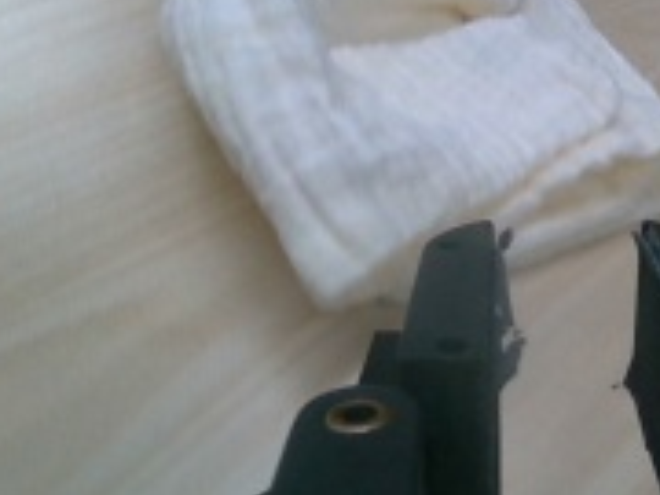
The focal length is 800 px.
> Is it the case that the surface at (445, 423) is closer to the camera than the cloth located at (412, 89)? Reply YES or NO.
YES
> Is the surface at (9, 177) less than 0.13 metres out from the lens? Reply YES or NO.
NO
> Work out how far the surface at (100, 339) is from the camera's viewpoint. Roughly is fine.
20 centimetres
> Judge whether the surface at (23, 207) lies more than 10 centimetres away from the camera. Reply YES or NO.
YES
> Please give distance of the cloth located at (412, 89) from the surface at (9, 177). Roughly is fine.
11 centimetres
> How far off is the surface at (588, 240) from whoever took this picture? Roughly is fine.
22 centimetres
